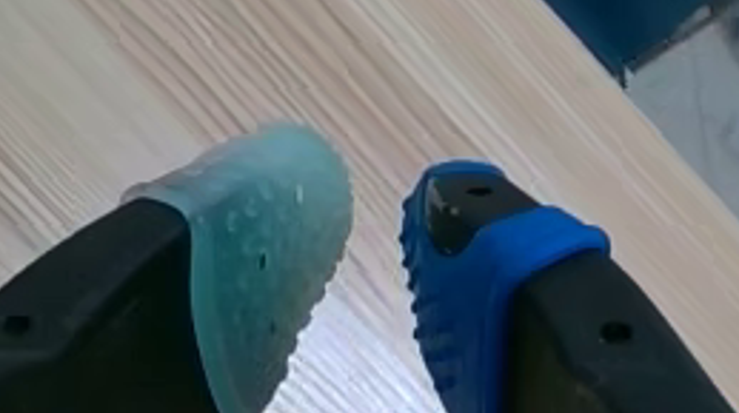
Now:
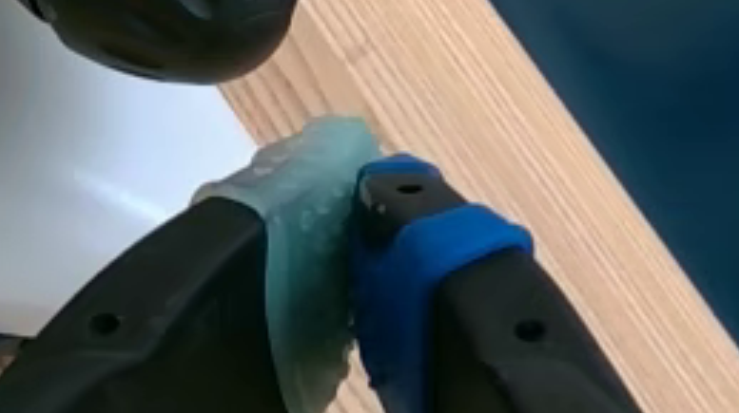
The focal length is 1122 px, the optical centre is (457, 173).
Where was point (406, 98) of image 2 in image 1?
out of view
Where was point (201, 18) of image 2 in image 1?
out of view
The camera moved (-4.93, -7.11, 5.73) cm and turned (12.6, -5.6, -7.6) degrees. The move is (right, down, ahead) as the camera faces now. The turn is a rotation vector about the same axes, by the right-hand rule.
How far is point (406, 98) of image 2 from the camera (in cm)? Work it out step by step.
Match in image 1: out of view, so can't triangulate
Depth by eye ≈ 36.5 cm
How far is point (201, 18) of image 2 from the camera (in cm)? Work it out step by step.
Match in image 1: out of view, so can't triangulate
Depth by eye ≈ 17.4 cm
